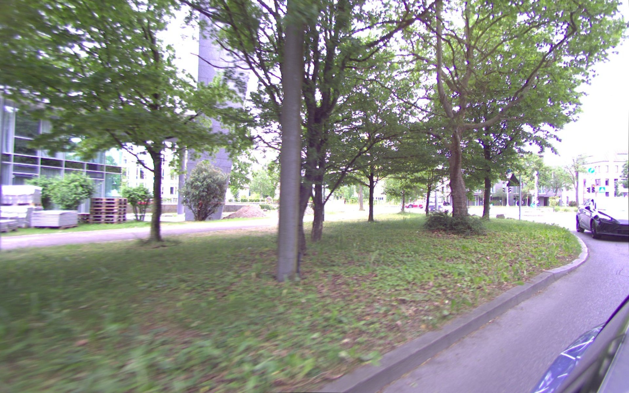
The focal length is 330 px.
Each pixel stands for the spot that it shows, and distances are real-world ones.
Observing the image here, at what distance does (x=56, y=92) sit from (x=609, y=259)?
41.4ft

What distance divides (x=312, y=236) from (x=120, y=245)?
5.40 metres

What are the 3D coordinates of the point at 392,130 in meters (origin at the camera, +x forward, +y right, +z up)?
(8.69, 2.20, 1.60)

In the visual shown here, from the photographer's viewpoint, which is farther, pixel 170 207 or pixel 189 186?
pixel 170 207

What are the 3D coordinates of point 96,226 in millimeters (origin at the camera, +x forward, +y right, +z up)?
(13211, -8672, -1326)

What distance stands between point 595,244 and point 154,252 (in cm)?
1263

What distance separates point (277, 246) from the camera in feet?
28.1

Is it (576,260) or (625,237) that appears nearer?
(576,260)

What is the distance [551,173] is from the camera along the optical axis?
72235mm

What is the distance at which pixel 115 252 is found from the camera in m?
7.68

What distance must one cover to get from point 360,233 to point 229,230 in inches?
212

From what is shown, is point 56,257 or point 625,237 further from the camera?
point 625,237

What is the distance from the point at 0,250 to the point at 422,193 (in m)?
23.3

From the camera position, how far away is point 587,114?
12.1 meters

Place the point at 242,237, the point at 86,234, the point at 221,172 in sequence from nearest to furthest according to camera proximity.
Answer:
the point at 242,237 → the point at 86,234 → the point at 221,172

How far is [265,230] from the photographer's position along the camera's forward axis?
13.6 meters

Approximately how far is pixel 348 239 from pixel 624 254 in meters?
7.18

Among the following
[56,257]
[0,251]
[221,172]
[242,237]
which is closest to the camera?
[56,257]

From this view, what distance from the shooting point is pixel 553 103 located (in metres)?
13.6

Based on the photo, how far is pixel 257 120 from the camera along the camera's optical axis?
6.76 metres

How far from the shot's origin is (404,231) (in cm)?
1240

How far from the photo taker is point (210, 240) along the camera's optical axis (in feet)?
32.8

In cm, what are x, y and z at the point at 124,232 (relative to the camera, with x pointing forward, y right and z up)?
(1241, -708, -144)
